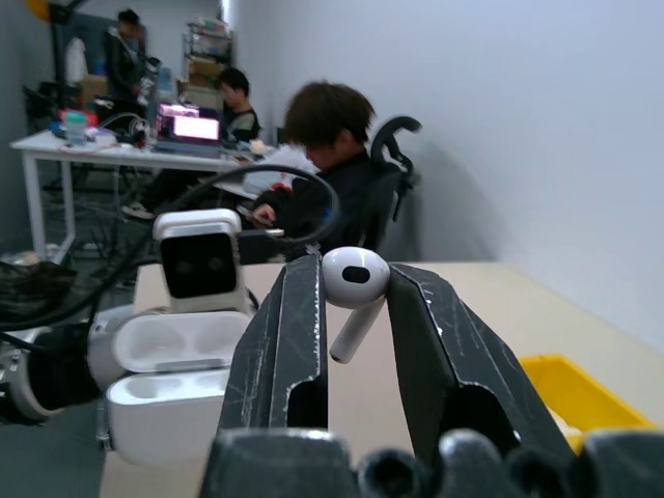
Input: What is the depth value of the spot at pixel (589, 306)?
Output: Approx. 74.9 centimeters
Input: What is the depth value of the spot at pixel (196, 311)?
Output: Approx. 23.7 centimeters
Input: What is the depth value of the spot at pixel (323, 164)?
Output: Approx. 113.5 centimeters
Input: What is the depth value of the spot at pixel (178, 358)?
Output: Approx. 14.9 centimeters
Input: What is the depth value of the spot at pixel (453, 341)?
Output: Approx. 6.6 centimeters
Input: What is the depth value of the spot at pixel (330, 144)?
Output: Approx. 109.8 centimeters
